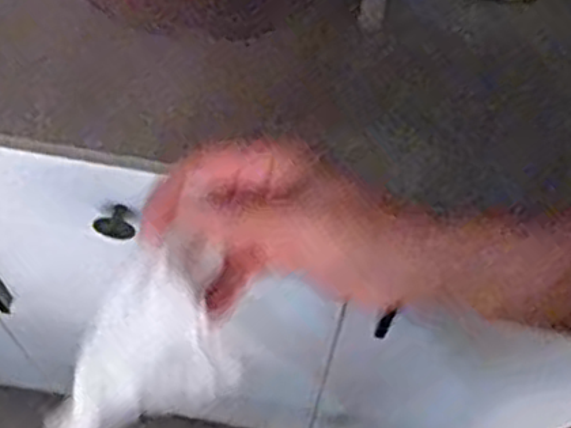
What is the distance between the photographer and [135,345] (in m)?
0.412

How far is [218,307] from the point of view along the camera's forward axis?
0.405 metres

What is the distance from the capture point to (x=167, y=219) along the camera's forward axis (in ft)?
1.313

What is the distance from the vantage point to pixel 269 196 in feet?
1.319

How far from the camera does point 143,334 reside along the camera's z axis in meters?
0.409

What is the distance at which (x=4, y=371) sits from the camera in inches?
51.01
